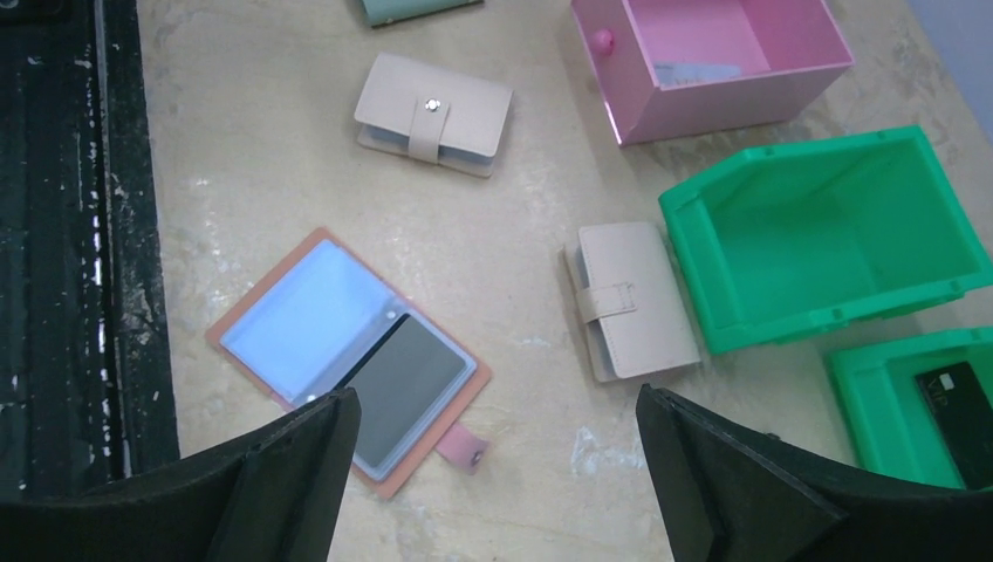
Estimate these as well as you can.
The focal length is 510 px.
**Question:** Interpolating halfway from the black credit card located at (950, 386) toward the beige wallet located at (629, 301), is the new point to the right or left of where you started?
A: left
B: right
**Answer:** A

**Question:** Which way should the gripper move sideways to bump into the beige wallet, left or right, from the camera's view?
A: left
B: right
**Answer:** B

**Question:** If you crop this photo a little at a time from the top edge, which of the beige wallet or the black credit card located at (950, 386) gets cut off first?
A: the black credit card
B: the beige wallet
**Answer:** B

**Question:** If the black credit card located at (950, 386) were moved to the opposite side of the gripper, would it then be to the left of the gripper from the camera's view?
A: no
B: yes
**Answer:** B

